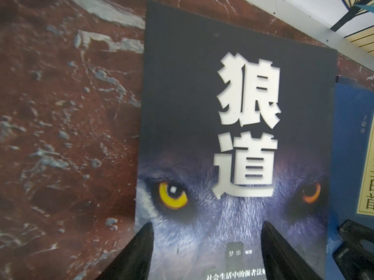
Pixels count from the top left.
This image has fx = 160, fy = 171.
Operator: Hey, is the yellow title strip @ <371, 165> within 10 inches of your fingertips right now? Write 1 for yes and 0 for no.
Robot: 1
